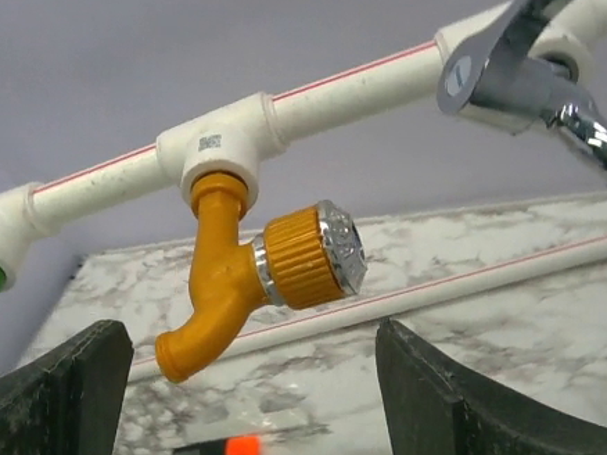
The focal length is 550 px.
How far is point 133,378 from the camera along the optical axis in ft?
2.322

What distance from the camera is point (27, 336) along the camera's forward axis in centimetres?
91.0

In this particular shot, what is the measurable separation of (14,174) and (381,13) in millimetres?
681

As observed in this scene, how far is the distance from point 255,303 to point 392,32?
1.614 feet

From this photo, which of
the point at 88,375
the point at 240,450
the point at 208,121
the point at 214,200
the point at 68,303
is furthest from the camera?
the point at 68,303

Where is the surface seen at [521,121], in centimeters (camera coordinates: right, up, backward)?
(7.7, 3.7, -20.0)

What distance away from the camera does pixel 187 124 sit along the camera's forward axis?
28.1cm

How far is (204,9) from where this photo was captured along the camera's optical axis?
0.640 meters

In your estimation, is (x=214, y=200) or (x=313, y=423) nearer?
(x=214, y=200)

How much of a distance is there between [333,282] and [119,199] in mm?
161

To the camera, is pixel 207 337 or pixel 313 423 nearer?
pixel 207 337

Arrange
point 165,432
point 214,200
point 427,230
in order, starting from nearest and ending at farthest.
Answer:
1. point 214,200
2. point 165,432
3. point 427,230

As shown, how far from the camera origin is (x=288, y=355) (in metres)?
0.661

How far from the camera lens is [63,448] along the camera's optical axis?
0.098 metres

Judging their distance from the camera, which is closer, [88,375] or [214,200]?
[88,375]

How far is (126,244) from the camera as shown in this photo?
98.6 centimetres

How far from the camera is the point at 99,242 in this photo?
1000 mm

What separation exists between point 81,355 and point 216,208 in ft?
0.437

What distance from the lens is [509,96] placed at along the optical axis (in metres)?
0.185

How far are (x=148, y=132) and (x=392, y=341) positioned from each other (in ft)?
2.390

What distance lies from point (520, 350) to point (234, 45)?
1.549 feet

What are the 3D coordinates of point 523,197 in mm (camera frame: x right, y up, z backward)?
(285, 38, -728)

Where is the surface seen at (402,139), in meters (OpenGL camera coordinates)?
(0.125, 0.111, -0.708)
